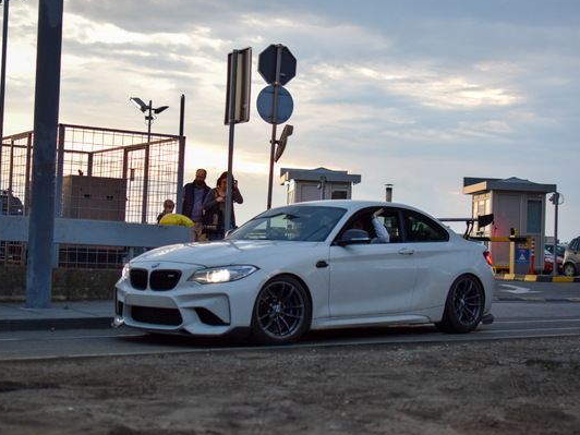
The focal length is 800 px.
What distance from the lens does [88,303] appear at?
1061 centimetres

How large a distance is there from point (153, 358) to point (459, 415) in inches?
106

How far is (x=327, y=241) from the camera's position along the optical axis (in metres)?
7.72

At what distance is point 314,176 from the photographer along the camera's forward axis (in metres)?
28.9

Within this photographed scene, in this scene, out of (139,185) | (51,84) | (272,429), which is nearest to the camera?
(272,429)

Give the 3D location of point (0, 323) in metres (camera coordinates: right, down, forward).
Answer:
(-3.05, 1.12, 8.38)

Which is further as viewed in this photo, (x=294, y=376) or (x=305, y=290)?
(x=305, y=290)

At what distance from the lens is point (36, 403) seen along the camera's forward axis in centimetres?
423

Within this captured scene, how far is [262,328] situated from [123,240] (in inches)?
187

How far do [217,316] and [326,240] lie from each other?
1477 mm

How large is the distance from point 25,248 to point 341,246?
5.75 metres

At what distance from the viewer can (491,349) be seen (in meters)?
7.11

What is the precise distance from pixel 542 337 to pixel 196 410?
5.08 meters

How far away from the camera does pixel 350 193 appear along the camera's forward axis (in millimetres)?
28876

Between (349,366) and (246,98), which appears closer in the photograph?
(349,366)

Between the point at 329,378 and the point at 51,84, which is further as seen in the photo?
the point at 51,84

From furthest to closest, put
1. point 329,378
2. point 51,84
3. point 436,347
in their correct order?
point 51,84 → point 436,347 → point 329,378

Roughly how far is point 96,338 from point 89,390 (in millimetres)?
3198

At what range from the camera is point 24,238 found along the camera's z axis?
411 inches

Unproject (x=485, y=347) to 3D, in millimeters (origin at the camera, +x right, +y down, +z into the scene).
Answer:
(1781, 1181, 7288)

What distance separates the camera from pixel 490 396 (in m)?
4.80

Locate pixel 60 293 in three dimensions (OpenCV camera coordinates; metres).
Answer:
(-3.10, 1.03, 10.73)

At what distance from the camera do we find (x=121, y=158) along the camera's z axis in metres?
12.3
